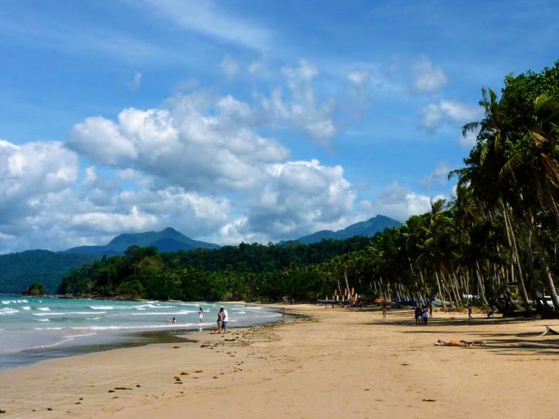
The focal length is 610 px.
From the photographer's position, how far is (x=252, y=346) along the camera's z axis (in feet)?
82.7

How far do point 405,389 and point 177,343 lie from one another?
16823 mm

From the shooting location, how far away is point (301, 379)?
1412cm

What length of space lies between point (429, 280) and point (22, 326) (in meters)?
54.9

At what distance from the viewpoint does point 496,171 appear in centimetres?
3088

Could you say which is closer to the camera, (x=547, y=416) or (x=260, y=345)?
(x=547, y=416)

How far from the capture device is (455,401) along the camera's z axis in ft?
34.5

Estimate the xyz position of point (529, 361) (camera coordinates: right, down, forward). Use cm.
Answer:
(640, 391, 1605)

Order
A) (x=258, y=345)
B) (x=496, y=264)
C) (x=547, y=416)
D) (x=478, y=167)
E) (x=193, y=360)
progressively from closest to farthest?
(x=547, y=416), (x=193, y=360), (x=258, y=345), (x=478, y=167), (x=496, y=264)

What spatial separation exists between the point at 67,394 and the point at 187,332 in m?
24.3

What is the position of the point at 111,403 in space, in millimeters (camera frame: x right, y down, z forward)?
(-3190, 3692, 11485)

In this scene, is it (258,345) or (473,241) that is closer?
(258,345)

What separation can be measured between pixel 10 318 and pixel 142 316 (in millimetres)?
13512

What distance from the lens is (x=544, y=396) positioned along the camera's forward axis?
1068cm

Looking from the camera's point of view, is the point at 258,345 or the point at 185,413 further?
the point at 258,345

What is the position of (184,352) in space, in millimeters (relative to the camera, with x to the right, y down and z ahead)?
(-3570, 5365, 22775)

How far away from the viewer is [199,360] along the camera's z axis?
64.9 ft

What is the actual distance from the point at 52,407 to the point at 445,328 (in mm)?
28024

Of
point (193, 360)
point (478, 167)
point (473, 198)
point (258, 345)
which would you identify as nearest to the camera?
point (193, 360)

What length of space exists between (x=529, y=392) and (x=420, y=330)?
23291mm

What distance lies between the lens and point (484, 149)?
32749 mm

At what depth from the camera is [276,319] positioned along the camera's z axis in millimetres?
62470

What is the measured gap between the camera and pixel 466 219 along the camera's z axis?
161 ft
